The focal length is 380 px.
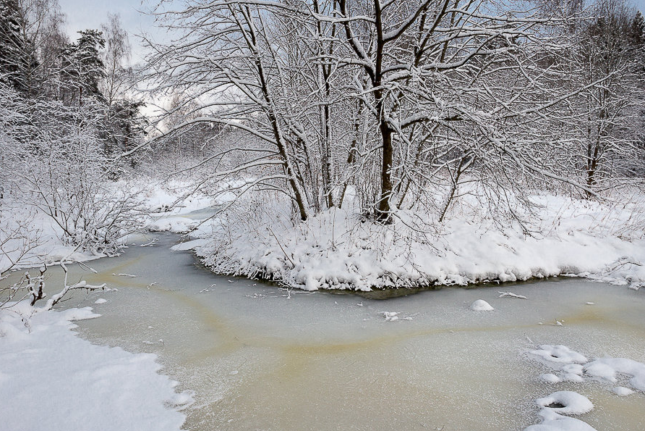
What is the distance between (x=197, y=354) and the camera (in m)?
4.23

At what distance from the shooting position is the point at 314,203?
918cm

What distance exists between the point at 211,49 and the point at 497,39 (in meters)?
5.72

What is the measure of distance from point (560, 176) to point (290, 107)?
5.10m

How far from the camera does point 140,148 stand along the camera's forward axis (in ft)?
24.9

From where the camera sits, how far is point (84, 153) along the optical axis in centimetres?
1131

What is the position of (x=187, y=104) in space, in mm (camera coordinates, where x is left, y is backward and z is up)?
(2801, -7925, 2299)

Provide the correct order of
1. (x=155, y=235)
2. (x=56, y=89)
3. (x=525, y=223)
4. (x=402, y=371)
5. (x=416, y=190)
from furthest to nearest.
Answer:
(x=56, y=89)
(x=155, y=235)
(x=416, y=190)
(x=525, y=223)
(x=402, y=371)

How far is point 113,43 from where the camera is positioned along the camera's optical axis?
993 inches

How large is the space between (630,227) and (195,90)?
33.3ft

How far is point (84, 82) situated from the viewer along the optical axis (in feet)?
73.8

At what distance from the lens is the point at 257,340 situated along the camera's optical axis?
470 centimetres

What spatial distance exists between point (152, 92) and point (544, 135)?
24.9ft

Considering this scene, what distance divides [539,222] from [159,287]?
8403 millimetres

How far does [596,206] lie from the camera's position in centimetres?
1097

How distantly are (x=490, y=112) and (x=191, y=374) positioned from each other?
19.7 feet

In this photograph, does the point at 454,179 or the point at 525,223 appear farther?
the point at 454,179

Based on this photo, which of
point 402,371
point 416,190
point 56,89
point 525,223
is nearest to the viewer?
point 402,371

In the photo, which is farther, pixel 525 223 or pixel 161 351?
pixel 525 223

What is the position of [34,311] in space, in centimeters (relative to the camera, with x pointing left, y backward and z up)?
(368, -490, -123)

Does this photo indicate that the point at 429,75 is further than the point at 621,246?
No

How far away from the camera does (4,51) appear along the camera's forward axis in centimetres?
2021

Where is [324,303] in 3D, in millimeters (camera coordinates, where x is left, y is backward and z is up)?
(-34, -6280, -1447)
